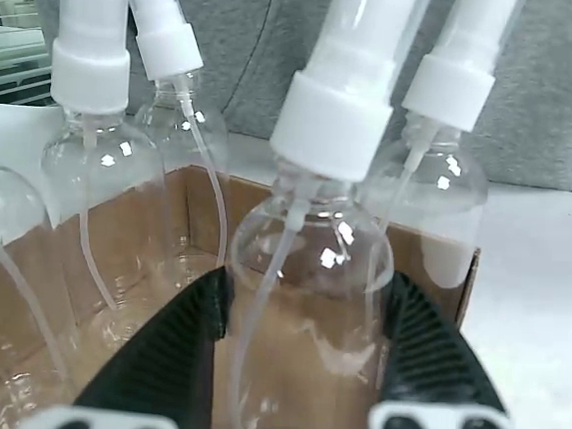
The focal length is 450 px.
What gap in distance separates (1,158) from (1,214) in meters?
0.271

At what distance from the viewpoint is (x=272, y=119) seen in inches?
14.20

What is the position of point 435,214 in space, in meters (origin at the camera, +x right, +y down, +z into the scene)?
(0.052, 0.000, 0.155)

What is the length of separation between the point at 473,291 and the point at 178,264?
161 mm

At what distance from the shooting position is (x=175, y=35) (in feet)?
0.554

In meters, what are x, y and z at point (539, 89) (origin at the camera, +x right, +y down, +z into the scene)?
(0.144, -0.071, 0.256)

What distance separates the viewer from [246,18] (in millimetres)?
269

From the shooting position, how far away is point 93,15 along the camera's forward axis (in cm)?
12.7

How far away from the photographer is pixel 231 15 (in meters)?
0.272

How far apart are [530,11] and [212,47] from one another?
19.0 cm

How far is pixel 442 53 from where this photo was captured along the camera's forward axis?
0.412ft

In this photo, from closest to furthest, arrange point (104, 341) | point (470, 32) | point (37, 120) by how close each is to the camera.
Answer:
point (470, 32)
point (104, 341)
point (37, 120)

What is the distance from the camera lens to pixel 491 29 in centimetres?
12.4

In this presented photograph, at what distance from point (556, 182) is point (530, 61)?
12.2 cm

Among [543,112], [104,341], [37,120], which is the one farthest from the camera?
[37,120]

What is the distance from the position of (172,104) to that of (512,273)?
21.1cm

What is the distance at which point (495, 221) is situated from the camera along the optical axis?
31.4 centimetres

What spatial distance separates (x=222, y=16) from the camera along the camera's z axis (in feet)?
0.909

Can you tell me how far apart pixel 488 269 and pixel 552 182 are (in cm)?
11.3

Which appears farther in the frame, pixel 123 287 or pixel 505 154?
pixel 505 154

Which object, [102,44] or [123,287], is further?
[123,287]

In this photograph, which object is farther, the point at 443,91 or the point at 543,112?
the point at 543,112

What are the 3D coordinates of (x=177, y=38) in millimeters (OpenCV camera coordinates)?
(-40, -66, 170)
